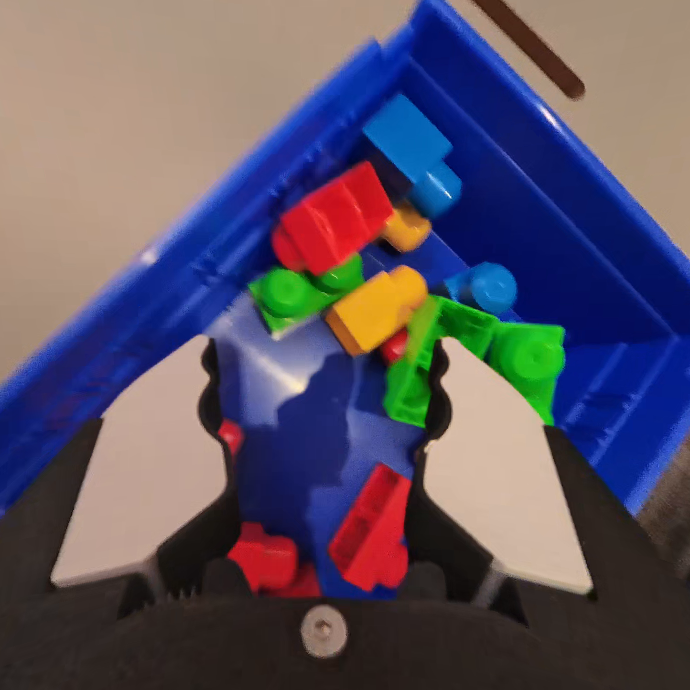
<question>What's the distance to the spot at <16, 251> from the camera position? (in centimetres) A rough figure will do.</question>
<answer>21 cm</answer>
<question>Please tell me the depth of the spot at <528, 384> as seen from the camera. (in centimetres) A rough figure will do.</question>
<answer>19 cm</answer>
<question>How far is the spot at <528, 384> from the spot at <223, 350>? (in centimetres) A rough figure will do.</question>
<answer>17 cm</answer>
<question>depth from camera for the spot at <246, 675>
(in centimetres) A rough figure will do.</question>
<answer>4 cm</answer>
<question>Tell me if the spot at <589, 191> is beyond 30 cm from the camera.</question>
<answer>no</answer>
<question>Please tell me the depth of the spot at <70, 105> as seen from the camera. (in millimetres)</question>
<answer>226 mm</answer>
